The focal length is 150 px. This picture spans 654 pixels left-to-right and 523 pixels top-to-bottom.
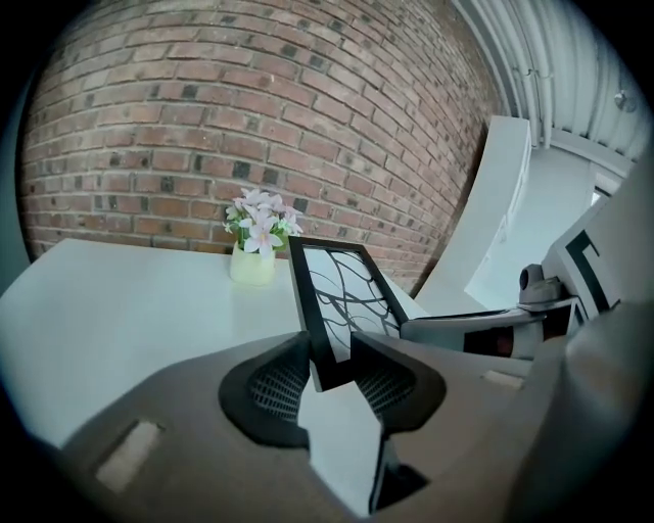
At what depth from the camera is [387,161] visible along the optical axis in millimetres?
469

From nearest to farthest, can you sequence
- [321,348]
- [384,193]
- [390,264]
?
[321,348]
[384,193]
[390,264]

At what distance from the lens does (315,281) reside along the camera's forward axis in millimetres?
132

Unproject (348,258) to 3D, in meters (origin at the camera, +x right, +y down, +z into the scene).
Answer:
(0.021, 0.001, 0.159)

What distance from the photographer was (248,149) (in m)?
0.306

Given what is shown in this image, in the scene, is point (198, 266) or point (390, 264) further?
point (390, 264)

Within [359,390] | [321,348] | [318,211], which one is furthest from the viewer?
[318,211]

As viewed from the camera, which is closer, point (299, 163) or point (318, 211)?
point (299, 163)

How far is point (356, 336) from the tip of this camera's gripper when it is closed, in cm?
2.0

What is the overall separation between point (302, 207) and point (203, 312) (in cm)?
36.0

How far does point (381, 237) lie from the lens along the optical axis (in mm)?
641

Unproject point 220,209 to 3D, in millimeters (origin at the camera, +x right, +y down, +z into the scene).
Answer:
(-283, -127, 347)

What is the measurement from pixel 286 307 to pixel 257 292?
0.073 m

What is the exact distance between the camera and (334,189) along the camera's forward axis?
452mm

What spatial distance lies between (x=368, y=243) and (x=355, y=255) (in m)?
0.482

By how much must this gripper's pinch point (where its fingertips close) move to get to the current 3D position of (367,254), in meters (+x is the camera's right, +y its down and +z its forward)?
(0.036, -0.057, 0.063)

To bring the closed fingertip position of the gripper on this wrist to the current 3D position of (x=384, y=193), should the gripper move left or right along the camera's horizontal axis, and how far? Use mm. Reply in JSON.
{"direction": "right", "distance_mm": 202}

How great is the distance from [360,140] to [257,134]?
294 millimetres

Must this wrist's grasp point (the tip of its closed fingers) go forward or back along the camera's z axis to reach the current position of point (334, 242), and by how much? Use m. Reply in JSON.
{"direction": "forward", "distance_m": 0.052}

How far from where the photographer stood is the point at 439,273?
2.845 feet

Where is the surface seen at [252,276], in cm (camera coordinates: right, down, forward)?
(-16.0, 3.8, 30.6)

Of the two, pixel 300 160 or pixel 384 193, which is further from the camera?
pixel 384 193

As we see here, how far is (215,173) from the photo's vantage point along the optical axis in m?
0.299

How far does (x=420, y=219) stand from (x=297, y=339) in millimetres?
811

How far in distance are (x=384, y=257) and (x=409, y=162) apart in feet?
1.408

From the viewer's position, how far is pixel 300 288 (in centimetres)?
12.2

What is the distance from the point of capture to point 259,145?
0.311m
